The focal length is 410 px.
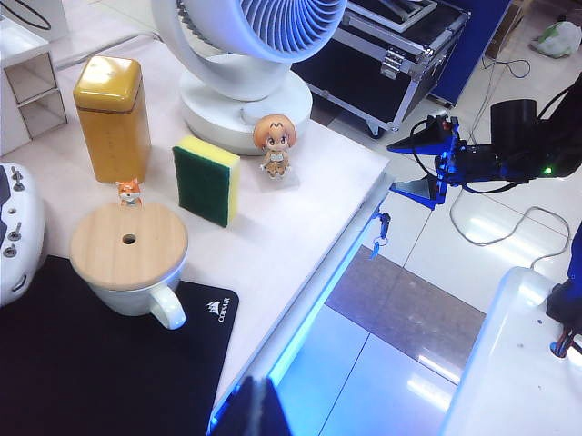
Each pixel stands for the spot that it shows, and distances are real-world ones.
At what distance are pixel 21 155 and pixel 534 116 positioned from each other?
0.709 meters

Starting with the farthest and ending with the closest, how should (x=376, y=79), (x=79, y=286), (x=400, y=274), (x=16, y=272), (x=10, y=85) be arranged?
(x=376, y=79) > (x=400, y=274) > (x=10, y=85) > (x=79, y=286) > (x=16, y=272)

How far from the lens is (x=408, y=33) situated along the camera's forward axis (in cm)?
158.7

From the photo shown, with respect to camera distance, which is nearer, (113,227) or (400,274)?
(113,227)

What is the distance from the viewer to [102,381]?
0.388 m

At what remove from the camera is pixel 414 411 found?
1143mm

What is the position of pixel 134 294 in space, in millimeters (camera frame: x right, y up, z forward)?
(-151, -70, 380)

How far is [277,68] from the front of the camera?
631 mm

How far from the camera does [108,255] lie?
0.382 meters

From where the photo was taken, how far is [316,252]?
530 millimetres

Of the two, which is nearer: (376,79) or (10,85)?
(10,85)

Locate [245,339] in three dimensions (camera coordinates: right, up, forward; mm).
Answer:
(-56, -129, 442)

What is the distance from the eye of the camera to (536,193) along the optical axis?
6.031ft

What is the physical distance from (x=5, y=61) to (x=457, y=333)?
131.1cm

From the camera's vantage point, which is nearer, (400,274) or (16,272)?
(16,272)

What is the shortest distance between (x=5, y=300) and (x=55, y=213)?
5.70 inches

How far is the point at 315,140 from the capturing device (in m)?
0.678

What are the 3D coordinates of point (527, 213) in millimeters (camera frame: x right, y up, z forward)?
(956, 22, 1733)

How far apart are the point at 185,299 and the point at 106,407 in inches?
4.92

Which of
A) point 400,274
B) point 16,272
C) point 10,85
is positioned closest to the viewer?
point 16,272

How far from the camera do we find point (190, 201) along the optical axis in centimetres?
52.4

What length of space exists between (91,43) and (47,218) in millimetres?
404

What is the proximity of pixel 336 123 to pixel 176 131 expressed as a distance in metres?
1.366
